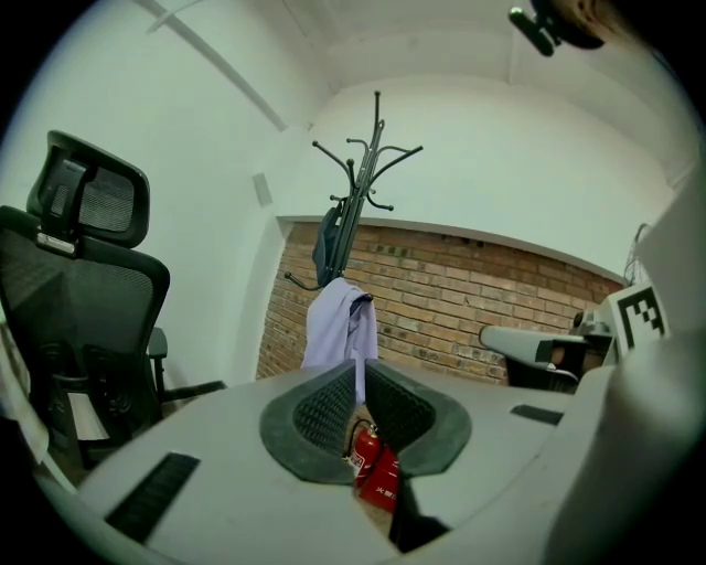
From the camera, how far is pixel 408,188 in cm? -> 74.0 centimetres
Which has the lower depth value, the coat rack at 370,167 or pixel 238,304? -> the coat rack at 370,167
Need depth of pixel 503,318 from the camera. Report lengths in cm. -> 60.2 centimetres
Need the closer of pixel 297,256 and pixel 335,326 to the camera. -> pixel 335,326
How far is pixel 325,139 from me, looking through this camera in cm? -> 105.0 centimetres
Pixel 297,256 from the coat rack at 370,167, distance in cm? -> 79.4 centimetres
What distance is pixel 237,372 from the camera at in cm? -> 98.3 centimetres
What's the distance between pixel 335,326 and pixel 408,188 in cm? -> 74.1 centimetres
